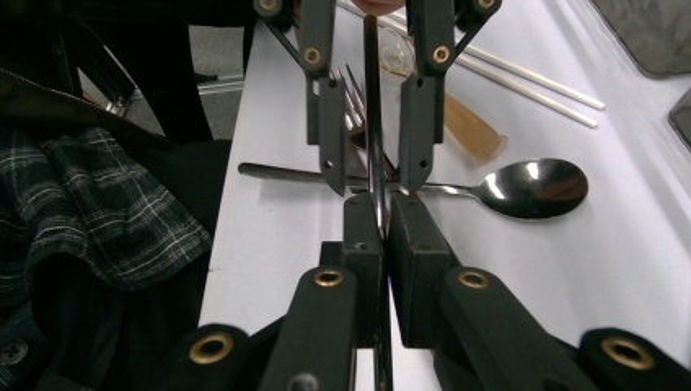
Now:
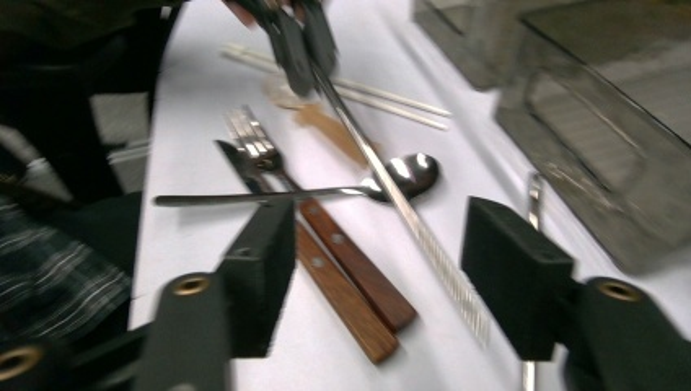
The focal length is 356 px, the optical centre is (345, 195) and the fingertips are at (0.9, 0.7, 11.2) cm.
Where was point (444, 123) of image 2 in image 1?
[593, 117]
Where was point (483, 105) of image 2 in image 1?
[655, 99]
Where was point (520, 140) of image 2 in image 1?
out of view
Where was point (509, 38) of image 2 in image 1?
out of view
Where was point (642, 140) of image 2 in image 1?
out of view
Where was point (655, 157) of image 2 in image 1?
out of view
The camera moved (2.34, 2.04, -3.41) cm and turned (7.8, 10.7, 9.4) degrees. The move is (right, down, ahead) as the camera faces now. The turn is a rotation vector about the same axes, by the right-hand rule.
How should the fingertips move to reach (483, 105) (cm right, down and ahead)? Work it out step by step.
In image 1: (655, 99)
Lens distortion: small
Corrected for the turn = (655, 99) rotated by (-7.8, -10.7, -9.4) degrees = (534, 121)
Disparity in x = 534 - 483 = 51 px
Pixels from centre = 534 - 345 = 189 px
Depth = (focal length * move right - pixels from centre * move ahead) / disparity = (356 * 2.34 - 189 * (-3.41)) / 51 = (833.04 - (-644.49)) / 51 = 1477.53 / 51 = 29.0 cm
Right of the camera = (x - centre x) * depth / focal length = (483 - 345) * 29.0 / 356 = 11.2 cm
Down from the camera = (y - centre y) * depth / focal length = (105 - 195) * 29.0 / 356 = -7.3 cm
From the fingertips = (right, down, depth) - fingertips = (11.2, -7.3, 29.0) - (0.9, 0.7, 11.2) = (10.3, -8.0, 17.8) cm
Between the fingers? no
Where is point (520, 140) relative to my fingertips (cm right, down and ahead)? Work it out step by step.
In image 1: out of view, so can't triangulate
Depth by eye ≈ 24.4 cm
Right of the camera = (x - centre x) * depth / focal length = (520 - 345) * 24.4 / 356 = 12.0 cm
Down from the camera = (y - centre y) * depth / focal length = (140 - 195) * 24.4 / 356 = -3.8 cm
From the fingertips = (right, down, depth) - fingertips = (12.0, -3.8, 24.4) - (0.9, 0.7, 11.2) = (11.1, -4.5, 13.2) cm
Between the fingers? no
